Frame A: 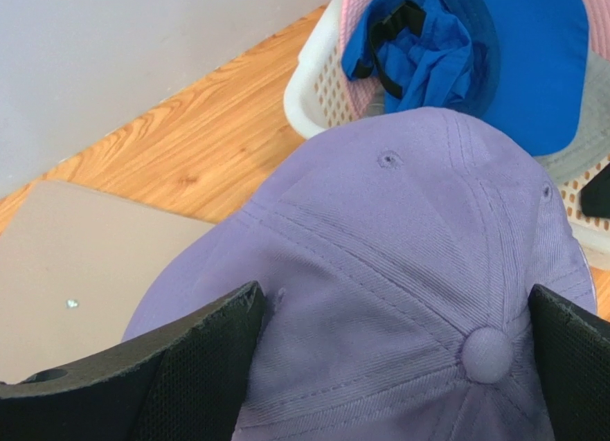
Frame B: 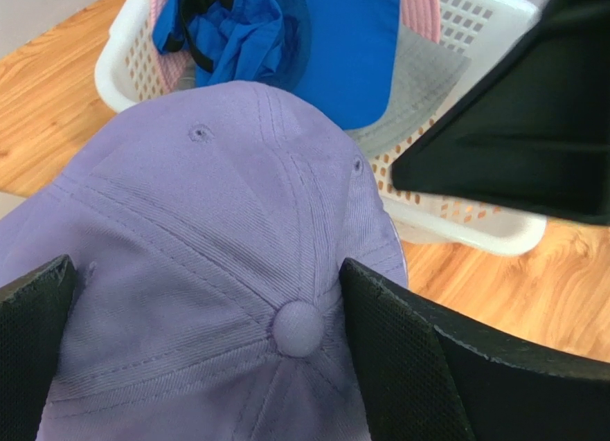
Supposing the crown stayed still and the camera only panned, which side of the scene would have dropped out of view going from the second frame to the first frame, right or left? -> Right.
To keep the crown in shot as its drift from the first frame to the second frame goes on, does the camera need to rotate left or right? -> Left.
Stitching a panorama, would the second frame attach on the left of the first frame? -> No.
